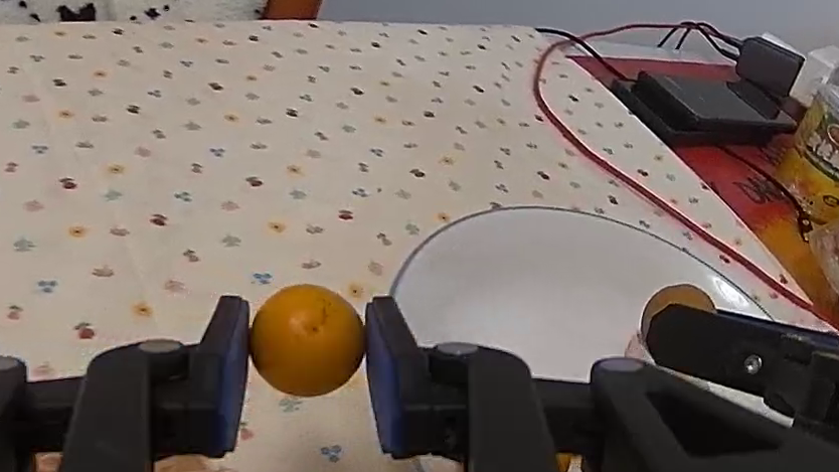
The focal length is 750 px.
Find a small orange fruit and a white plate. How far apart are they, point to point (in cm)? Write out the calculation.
Small orange fruit: at (307, 338), depth: about 13.8 cm
White plate: at (541, 284), depth: about 31.3 cm
Difference in the image plane: about 10.4 cm
Depth difference = 31.3 - 13.8 = 17.5 cm
Straight-line distance = sqrt(difference in the image plane^2 + depth difference^2) = sqrt(10.4^2 + 17.5^2) = 20.4 cm
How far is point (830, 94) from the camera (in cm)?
46.1
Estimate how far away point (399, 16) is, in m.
1.59
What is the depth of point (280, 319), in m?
0.14
